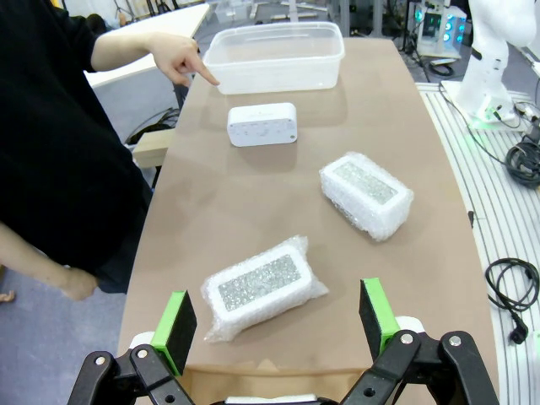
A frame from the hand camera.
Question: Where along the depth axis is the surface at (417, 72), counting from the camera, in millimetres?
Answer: 2138

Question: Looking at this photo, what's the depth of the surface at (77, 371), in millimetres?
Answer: 1243

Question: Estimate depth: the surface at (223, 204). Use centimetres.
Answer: 55.2

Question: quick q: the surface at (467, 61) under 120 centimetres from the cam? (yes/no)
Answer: no

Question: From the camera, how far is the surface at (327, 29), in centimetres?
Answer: 71.2

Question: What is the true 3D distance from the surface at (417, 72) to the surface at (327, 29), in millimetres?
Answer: 1862

